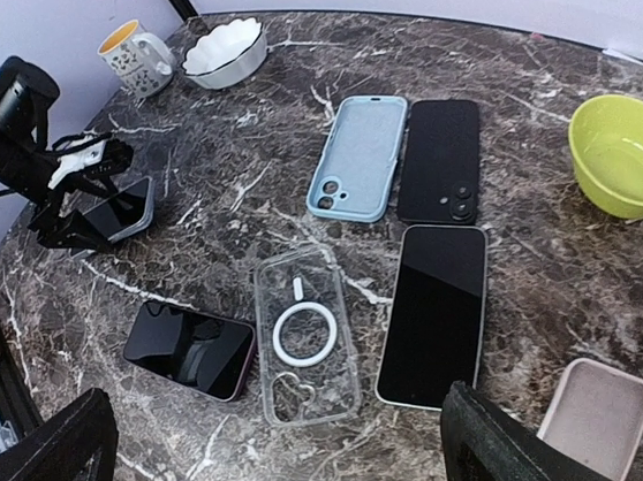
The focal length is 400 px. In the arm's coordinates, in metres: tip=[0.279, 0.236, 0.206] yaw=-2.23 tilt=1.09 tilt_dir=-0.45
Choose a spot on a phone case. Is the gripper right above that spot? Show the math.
Phone case: pixel (352, 181)
Spot straight below the gripper: (387, 435)
Gap right in the image ~ -0.005 m
Gap up in the image ~ 0.227 m
Image right, in the arm's axes = (cos(yaw), sin(yaw)) = (cos(-2.23), sin(-2.23)) = (-0.612, -0.790)
Image up, in the arm's axes = (-sin(yaw), cos(yaw)) = (0.790, -0.612)
Move = gap right * image right + gap up * image up = -0.005 * (-0.612, -0.790) + 0.227 * (0.790, -0.612) = (0.182, -0.135) m
Target = tip + move = (0.279, 0.236) + (0.182, -0.135) = (0.461, 0.101) m
Length of the move = sqrt(0.182**2 + (-0.135)**2) = 0.227 m
Lined up (within 0.02 m)? 0.227 >= 0.02, so no
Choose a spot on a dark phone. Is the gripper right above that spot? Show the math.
Dark phone: pixel (436, 323)
Spot straight below the gripper: (387, 435)
Gap right in the image ~ 0.045 m
Gap up in the image ~ 0.076 m
Image right, in the arm's axes = (cos(yaw), sin(yaw)) = (cos(-2.23), sin(-2.23)) = (-0.612, -0.790)
Image up, in the arm's axes = (-sin(yaw), cos(yaw)) = (0.790, -0.612)
Move = gap right * image right + gap up * image up = 0.045 * (-0.612, -0.790) + 0.076 * (0.790, -0.612) = (0.033, -0.082) m
Target = tip + move = (0.279, 0.236) + (0.033, -0.082) = (0.312, 0.154) m
Length of the move = sqrt(0.033**2 + (-0.082)**2) = 0.088 m
Lined up (within 0.02 m)? 0.088 >= 0.02, so no
